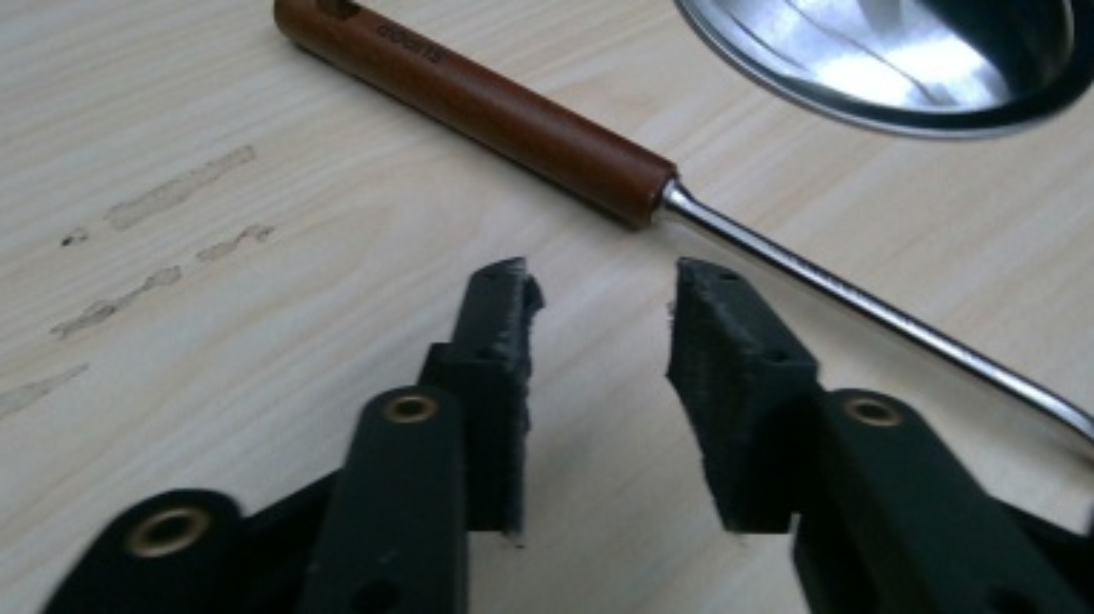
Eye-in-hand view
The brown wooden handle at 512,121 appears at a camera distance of 16 cm.
